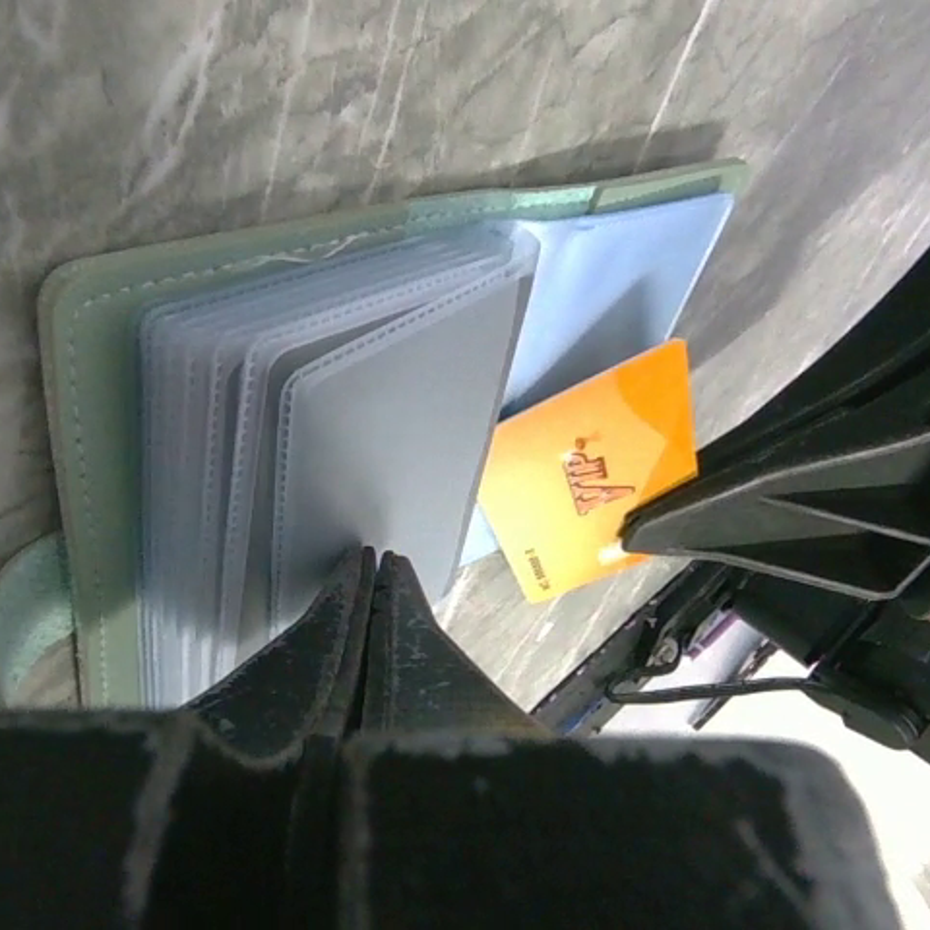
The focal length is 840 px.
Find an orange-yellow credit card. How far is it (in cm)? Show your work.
Position in the image: (595, 450)
Edge pixels: (493, 527), (693, 432)
Apparent size = √((693 − 493)² + (527 − 432)²) = 221 px
Real size ≈ 5.5 cm
Depth = focal length × real size ÷ apparent size = 840 × 5.5 ÷ 221 = 20.9 cm
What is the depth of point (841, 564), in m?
0.23
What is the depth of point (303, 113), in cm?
11.0
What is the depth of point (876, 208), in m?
0.31
